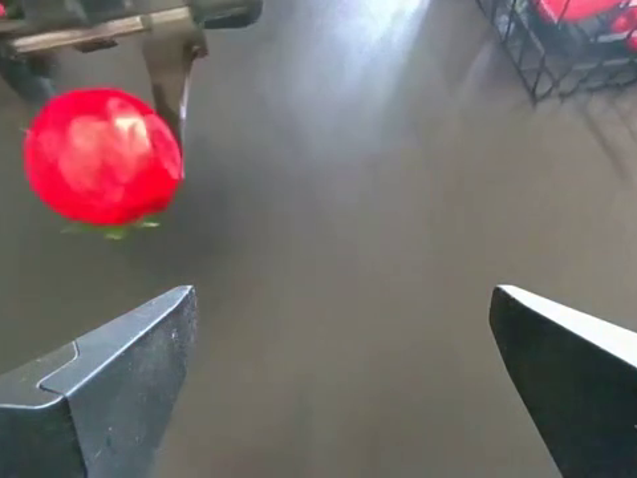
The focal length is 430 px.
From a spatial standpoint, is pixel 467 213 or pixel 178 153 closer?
pixel 178 153

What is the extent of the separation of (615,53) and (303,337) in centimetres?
37.6

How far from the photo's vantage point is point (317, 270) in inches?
11.35

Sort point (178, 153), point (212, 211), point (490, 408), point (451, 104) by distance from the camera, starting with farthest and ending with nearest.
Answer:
1. point (451, 104)
2. point (212, 211)
3. point (490, 408)
4. point (178, 153)

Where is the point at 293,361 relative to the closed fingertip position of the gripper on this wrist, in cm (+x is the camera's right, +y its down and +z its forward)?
(-2.4, 5.6, 15.3)

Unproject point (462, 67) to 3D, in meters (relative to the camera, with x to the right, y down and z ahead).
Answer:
(0.125, -0.149, 0.374)

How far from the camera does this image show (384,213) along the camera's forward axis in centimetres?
30.8

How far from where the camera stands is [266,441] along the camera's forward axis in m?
0.243

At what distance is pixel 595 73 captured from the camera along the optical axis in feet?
1.239

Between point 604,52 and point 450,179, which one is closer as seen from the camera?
point 450,179

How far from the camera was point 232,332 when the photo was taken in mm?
269

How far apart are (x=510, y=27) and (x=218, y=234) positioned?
325mm

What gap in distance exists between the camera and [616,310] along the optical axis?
0.285m

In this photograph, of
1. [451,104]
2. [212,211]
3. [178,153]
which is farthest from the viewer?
[451,104]

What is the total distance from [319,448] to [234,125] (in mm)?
238

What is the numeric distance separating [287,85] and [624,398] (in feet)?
1.103

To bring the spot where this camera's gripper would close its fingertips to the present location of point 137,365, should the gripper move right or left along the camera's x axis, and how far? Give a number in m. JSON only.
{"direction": "left", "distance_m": 0.042}

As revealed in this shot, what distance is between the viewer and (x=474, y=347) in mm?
271

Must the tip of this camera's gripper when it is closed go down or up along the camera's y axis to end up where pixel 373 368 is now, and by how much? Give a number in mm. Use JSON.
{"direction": "down", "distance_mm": 60}

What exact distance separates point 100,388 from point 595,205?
35.2 cm

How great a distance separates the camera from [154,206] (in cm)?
21.1

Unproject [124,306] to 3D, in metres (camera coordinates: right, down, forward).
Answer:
(-0.124, 0.043, 0.272)

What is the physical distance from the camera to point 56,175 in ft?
0.616

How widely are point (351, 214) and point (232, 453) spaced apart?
16.9cm

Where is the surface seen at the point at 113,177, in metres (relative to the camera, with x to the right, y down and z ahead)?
(-0.092, -0.028, 0.192)

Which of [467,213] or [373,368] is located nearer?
[373,368]

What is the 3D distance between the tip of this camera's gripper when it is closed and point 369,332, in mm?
169
